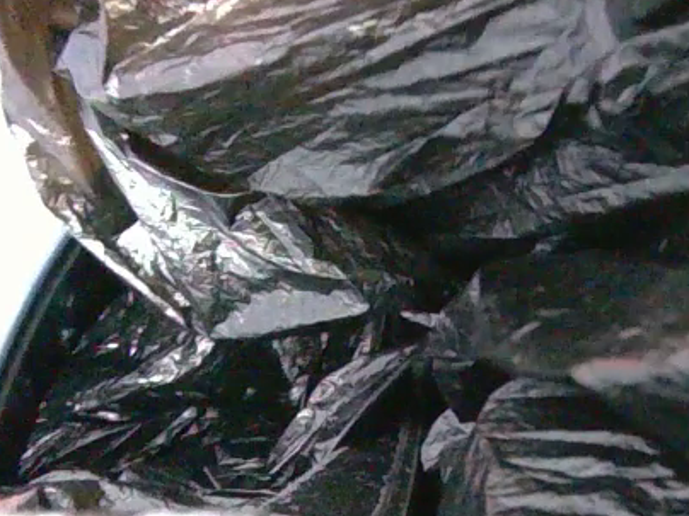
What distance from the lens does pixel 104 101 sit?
0.429 ft

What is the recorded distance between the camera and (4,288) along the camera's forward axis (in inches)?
14.78

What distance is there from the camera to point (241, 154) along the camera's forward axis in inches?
5.16

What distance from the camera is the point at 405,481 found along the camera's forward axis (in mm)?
87

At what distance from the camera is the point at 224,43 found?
0.420ft

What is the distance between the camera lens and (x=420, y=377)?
13.1 cm

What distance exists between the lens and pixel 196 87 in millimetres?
128
